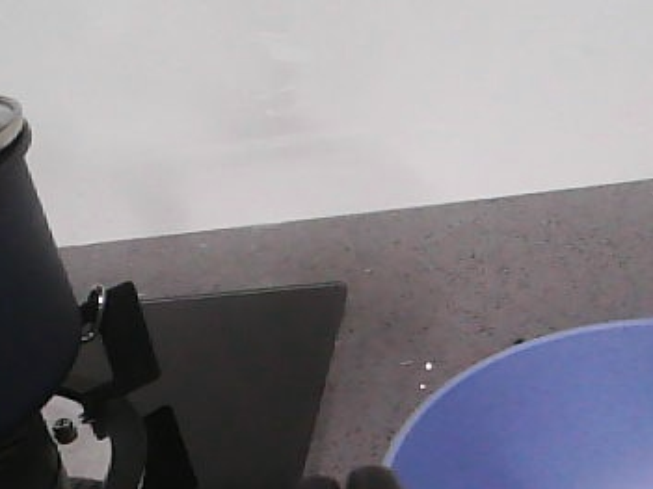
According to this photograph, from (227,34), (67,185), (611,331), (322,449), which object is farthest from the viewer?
(67,185)

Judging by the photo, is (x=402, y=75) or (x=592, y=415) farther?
(x=402, y=75)

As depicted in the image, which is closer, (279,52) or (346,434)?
(346,434)

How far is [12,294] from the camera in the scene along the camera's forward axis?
0.296 m

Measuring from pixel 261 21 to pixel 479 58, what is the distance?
0.129m

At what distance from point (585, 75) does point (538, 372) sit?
308 millimetres

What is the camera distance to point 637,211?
20.21 inches

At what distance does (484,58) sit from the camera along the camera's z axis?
53.8 cm

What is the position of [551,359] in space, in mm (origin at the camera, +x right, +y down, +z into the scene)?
(69, 35, 277)

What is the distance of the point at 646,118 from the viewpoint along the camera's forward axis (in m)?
0.546

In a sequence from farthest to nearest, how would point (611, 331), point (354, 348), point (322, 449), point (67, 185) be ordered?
point (67, 185)
point (354, 348)
point (322, 449)
point (611, 331)

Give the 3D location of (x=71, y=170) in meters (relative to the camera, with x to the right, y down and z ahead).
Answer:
(-0.162, -0.047, 0.590)

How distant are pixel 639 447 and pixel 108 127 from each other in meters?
0.398

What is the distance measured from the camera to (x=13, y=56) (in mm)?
559

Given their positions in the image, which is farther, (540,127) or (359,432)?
(540,127)

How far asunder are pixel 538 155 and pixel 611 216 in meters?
0.070

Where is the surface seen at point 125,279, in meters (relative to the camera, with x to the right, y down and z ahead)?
(-0.122, 0.022, 0.555)

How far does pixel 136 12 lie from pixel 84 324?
23.3 cm

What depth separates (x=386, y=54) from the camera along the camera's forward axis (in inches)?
21.32

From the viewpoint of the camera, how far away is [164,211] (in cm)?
59.8

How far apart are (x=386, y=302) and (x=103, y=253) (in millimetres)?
217

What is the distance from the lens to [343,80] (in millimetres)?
550

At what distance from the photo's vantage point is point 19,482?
0.332 meters
